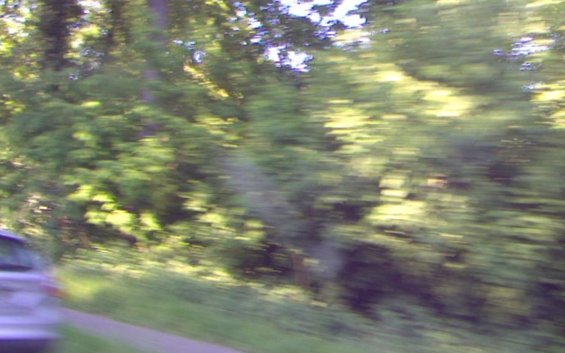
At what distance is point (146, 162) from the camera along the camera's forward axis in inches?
608

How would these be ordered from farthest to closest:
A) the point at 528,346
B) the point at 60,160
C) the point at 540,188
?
the point at 60,160, the point at 528,346, the point at 540,188

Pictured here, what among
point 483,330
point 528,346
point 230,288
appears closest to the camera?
point 528,346

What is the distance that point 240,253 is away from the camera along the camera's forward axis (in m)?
15.5

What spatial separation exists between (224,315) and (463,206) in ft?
18.6

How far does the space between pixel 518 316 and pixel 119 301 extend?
8.00 m

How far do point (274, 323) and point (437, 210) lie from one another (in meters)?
4.26

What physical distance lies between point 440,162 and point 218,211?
6.82 m

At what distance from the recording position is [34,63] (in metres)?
24.5

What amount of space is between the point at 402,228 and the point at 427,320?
1786mm

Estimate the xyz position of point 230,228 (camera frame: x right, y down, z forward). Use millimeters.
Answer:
(-1095, 1101, 14567)

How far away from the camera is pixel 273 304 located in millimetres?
12139

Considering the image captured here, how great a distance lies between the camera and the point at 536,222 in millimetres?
8967

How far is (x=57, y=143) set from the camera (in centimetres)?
1789

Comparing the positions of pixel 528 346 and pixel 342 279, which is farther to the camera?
pixel 342 279

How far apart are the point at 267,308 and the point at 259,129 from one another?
4552 mm

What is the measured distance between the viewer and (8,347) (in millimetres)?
6402

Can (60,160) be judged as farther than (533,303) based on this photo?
Yes

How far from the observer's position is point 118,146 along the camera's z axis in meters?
16.5

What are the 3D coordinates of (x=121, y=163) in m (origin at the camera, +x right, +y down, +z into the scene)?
(-3.53, -0.23, 15.91)

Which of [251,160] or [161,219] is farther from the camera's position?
[161,219]

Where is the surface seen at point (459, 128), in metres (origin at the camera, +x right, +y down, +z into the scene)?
(3.08, -0.83, 11.26)

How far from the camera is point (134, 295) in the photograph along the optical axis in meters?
13.8
